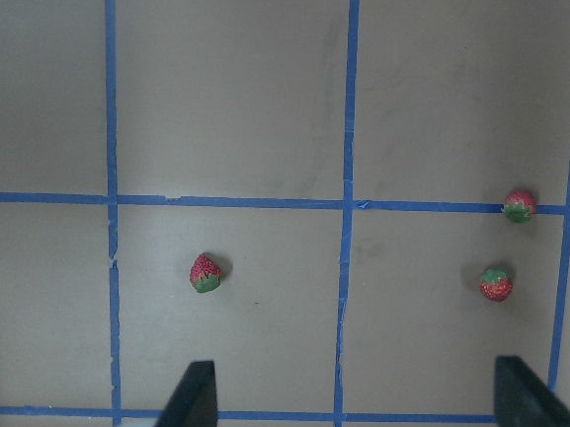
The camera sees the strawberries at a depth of 455 mm.
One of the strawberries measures 33 mm across.
